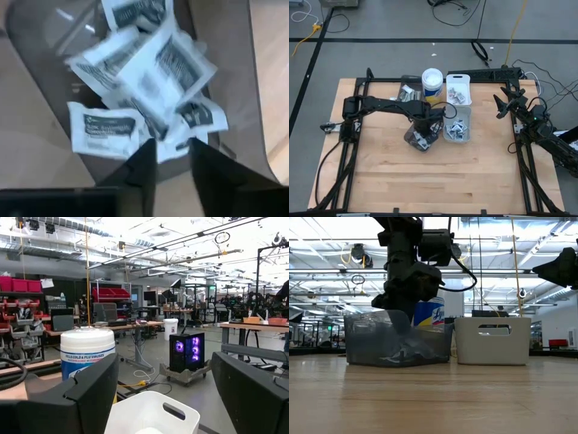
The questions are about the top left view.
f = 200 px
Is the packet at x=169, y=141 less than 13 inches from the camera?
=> yes
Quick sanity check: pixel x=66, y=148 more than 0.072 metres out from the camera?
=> yes
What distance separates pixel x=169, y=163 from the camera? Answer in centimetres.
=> roughly 17.9 centimetres
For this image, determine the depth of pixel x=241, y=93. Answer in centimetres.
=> roughly 16.3 centimetres
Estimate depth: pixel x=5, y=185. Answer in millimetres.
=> roughly 166 millimetres
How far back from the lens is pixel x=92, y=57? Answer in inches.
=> roughly 4.3 inches
